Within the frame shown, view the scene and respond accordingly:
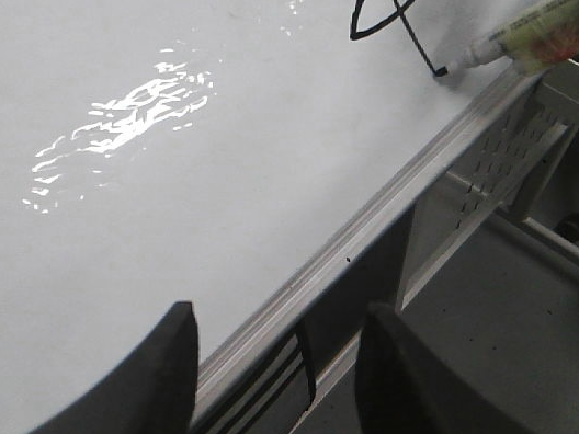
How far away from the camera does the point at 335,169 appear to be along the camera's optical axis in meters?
0.286

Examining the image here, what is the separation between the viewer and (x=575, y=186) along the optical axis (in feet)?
4.159

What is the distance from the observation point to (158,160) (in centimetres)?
23.9

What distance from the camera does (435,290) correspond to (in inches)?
46.28

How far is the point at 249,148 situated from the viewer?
260 mm

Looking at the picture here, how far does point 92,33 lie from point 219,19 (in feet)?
0.189

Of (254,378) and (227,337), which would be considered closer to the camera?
(227,337)

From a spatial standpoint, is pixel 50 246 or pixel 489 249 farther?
pixel 489 249

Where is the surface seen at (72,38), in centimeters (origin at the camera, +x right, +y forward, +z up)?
(-8.8, 21.5, 7.2)

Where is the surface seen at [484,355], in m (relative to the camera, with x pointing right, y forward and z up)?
(0.384, 1.100, -0.272)

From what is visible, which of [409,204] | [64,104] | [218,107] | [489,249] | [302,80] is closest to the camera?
[64,104]

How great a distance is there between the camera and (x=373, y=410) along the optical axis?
0.100m

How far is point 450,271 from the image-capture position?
1.197 meters

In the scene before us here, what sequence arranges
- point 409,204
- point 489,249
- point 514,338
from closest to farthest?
point 409,204, point 514,338, point 489,249

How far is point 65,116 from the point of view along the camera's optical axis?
0.714ft

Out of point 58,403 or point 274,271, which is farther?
point 274,271

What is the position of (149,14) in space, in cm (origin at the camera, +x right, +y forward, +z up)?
(-6.0, 22.9, 8.7)

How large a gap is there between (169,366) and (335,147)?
212 millimetres

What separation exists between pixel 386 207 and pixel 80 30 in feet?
0.585

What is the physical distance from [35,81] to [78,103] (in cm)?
1.7

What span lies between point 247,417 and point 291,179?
257 mm

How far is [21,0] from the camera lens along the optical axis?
0.668ft

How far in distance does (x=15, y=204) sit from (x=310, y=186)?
137 millimetres
